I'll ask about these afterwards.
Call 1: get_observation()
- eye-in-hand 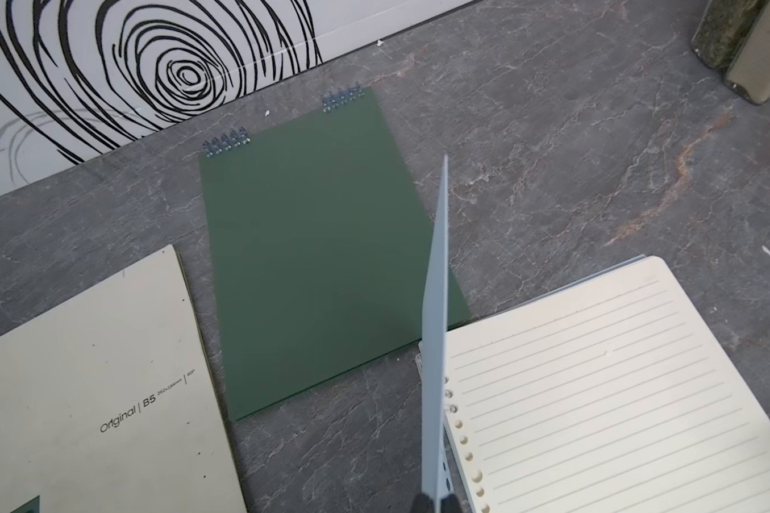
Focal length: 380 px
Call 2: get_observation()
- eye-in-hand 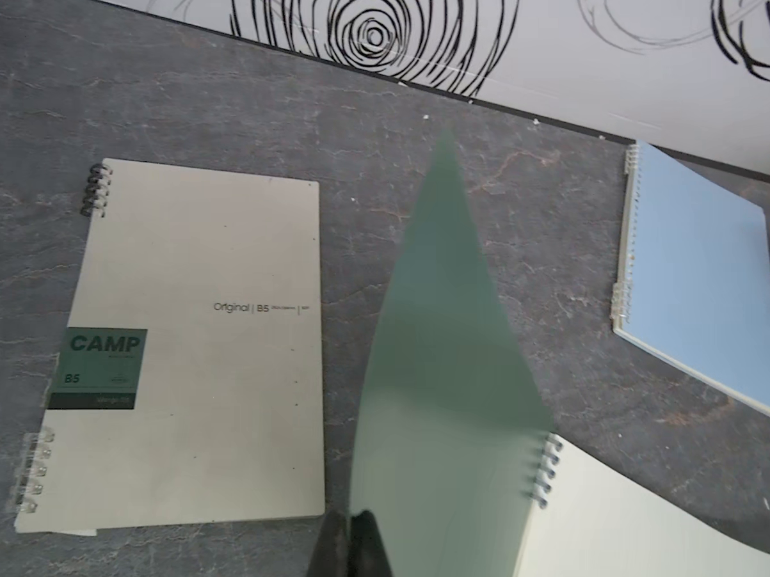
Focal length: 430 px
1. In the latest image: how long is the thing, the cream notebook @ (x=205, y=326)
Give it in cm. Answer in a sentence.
It's about 26 cm long.
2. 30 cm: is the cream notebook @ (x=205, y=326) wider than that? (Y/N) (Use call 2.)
N.
